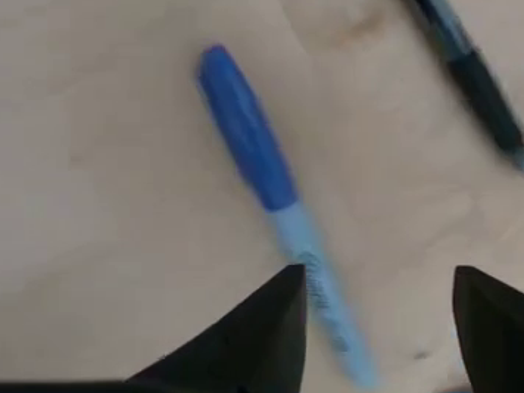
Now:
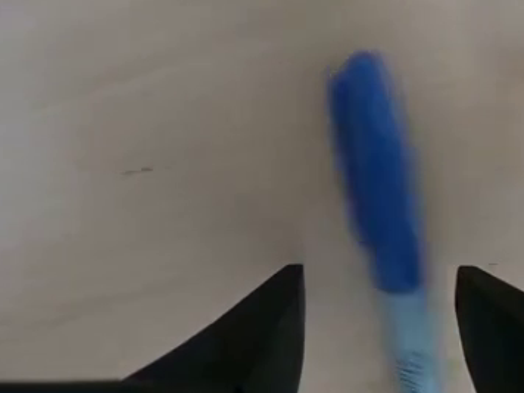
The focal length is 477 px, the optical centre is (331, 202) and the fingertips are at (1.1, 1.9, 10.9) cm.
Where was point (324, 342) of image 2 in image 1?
[226, 248]
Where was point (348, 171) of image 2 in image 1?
[222, 131]
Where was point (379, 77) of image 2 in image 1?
[226, 63]
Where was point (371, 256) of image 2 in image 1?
[254, 190]
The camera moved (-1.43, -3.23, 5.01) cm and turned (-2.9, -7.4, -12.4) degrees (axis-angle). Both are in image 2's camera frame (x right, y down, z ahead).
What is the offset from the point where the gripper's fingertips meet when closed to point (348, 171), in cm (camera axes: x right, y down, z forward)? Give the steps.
Match in image 1: (222, 131)
Lens distortion: small
Without the rotation = (222, 131) rotated by (2.9, 7.4, 12.4) degrees = (304, 93)
Parallax in y = 93 - 171 = -78 px
Pixels from centre = 93 - 202 = -109 px
Depth = (focal length · move down - pixels from centre · move ahead) / parallax = (477 · (-3.23) - (-109) · 5.01) / (-78) = (-1540.71 - (-546.09)) / (-78) = -994.62 / (-78) = 12.8 cm
Right of the camera = (x - centre x) · depth / focal length = (348 - 331) · 12.8 / 477 = 0.5 cm
Down from the camera = (y - centre y) · depth / focal length = (171 - 202) · 12.8 / 477 = -0.8 cm
From the fingertips = (right, down, depth) - fingertips = (0.5, -0.8, 12.8) - (1.1, 1.9, 10.9) = (-0.6, -2.7, 1.9) cm
If I closed now, would that point be between the fingertips? no
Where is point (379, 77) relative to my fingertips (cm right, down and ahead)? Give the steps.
Match in image 1: (226, 63)
Lens distortion: small
Without the rotation = (226, 63) rotated by (2.9, 7.4, 12.4) degrees = (322, 26)
Parallax in x = 322 - 379 = -57 px
Pixels from centre = 322 - 331 = -9 px
Depth = (focal length · move right - pixels from centre · move ahead) / parallax = (477 · (-1.43) - (-9) · 5.01) / (-57) = (-682.11 - (-45.09)) / (-57) = -637.02 / (-57) = 11.2 cm
Right of the camera = (x - centre x) · depth / focal length = (379 - 331) · 11.2 / 477 = 1.1 cm
Down from the camera = (y - centre y) · depth / focal length = (77 - 202) · 11.2 / 477 = -2.9 cm
From the fingertips = (right, down, depth) - fingertips = (1.1, -2.9, 11.2) - (1.1, 1.9, 10.9) = (0.0, -4.8, 0.3) cm
If I closed now, would that point be between the fingertips? no
